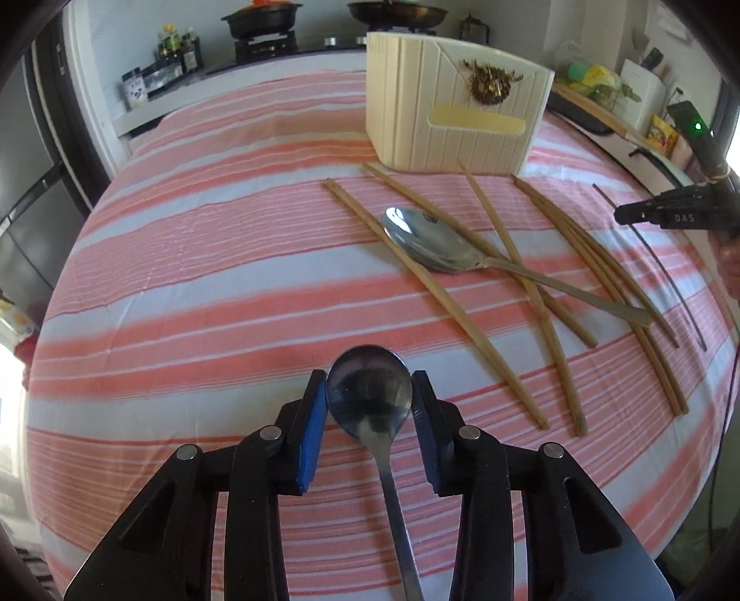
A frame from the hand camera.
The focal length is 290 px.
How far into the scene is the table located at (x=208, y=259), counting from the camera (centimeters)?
Around 17 cm.
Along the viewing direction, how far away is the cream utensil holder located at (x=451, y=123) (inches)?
Roughly 8 in.
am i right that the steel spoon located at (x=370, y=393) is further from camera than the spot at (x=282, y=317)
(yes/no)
no
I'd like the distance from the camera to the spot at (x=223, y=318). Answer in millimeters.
Maybe 149 mm.
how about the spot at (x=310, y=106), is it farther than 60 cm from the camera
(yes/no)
no
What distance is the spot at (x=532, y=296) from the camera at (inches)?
The depth is 6 in.
